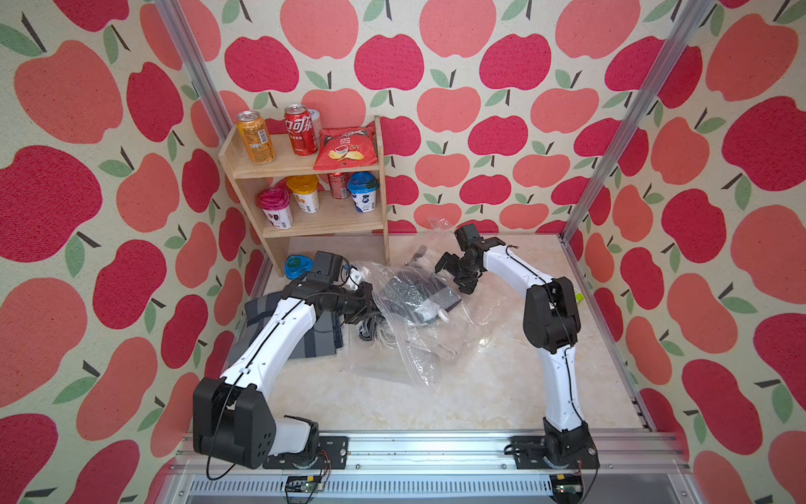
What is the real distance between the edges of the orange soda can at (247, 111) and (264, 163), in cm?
12.1
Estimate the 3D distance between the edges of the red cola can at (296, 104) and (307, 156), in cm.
12.3
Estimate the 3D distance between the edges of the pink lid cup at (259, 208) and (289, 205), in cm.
8.4
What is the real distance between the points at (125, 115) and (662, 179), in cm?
123.9
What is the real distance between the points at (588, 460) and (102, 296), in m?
1.09
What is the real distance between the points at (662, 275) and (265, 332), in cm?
95.7
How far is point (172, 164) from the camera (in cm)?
72.3
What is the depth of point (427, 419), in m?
0.81
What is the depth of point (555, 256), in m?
1.17
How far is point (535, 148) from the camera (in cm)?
100.1
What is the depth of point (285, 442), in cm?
57.2
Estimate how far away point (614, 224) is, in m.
1.00
